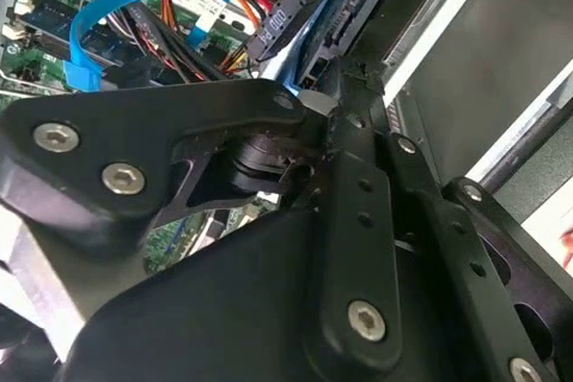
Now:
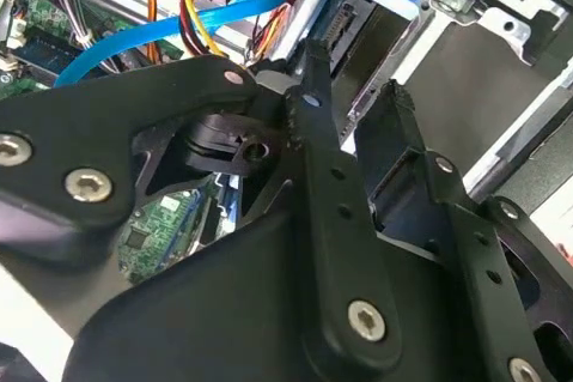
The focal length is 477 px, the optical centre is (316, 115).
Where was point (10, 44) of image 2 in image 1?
[17, 10]
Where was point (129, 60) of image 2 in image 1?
[144, 22]
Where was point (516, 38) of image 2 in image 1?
out of view
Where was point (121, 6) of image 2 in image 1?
out of view
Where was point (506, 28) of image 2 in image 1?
out of view
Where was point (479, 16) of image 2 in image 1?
out of view
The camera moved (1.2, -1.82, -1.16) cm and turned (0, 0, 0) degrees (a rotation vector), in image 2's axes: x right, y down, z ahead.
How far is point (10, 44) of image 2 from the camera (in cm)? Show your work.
In image 1: (17, 10)
Lens distortion: small
Corrected for the turn = (17, 10) rotated by (0, 0, 0) degrees = (17, 10)
Parallax in y = 10 − 44 = -34 px
Pixels from centre = 10 − 115 = -105 px
Depth = (focal length × move down − pixels from centre × move ahead) / parallax = (477 × (-1.82) − (-105) × (-1.16)) / (-34) = (-868.14 − 121.8) / (-34) = -989.94 / (-34) = 29.1 cm
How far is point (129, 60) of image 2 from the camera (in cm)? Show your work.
In image 1: (144, 22)
Lens distortion: small
Corrected for the turn = (144, 22) rotated by (0, 0, 0) degrees = (144, 22)
Parallax in y = 22 − 60 = -38 px
Pixels from centre = 22 − 115 = -93 px
Depth = (focal length × move down − pixels from centre × move ahead) / parallax = (477 × (-1.82) − (-93) × (-1.16)) / (-38) = (-868.14 − 107.88) / (-38) = -976.02 / (-38) = 25.7 cm
